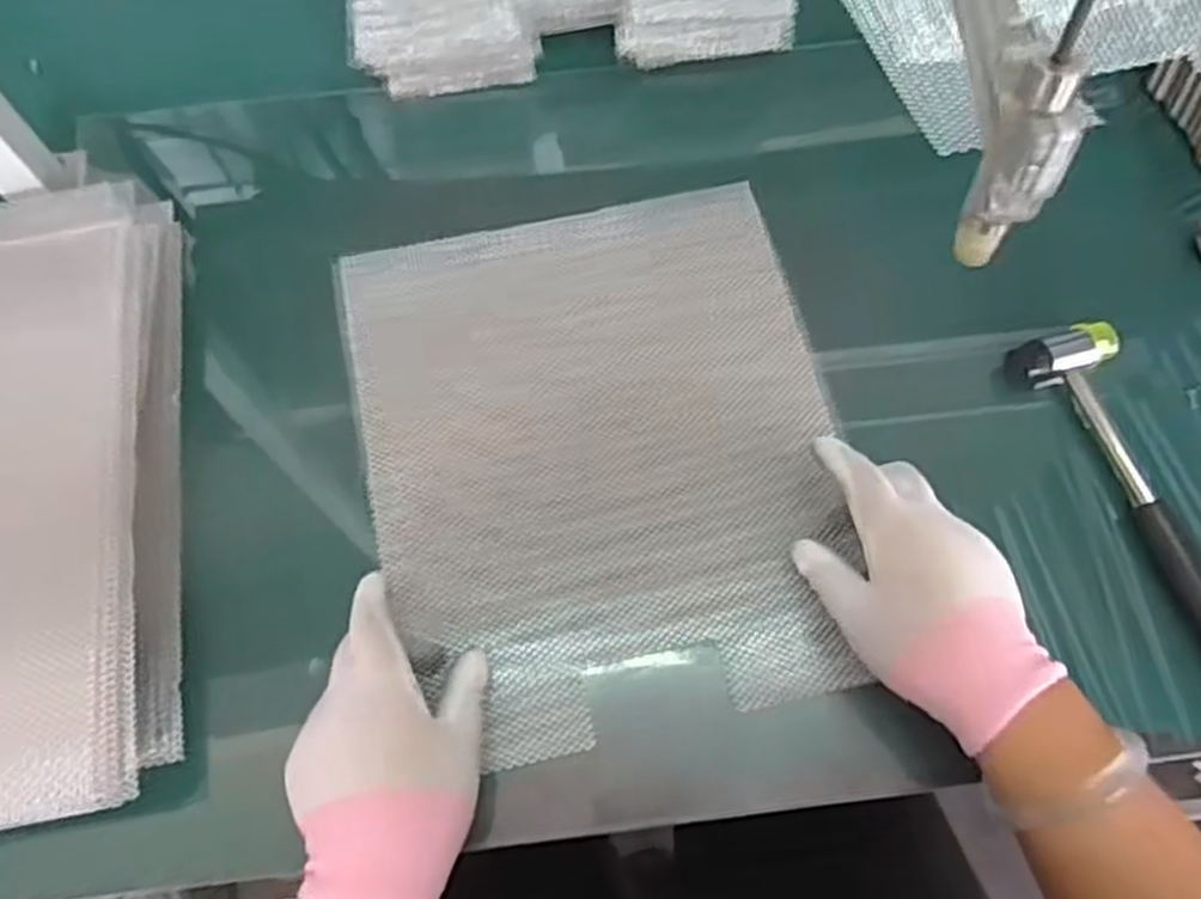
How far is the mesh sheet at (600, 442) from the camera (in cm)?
54.2
